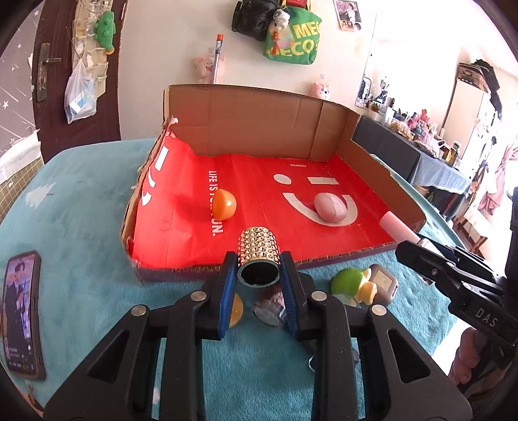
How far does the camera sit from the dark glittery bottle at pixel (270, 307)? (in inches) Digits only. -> 5.8
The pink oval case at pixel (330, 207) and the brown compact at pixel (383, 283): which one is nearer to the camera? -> brown compact
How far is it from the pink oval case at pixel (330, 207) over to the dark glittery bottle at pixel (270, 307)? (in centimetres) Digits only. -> 16.6
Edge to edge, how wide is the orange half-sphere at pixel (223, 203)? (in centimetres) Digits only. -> 2.9
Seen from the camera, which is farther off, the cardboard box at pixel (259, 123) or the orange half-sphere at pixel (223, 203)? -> cardboard box
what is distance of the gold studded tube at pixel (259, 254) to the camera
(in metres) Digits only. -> 0.109
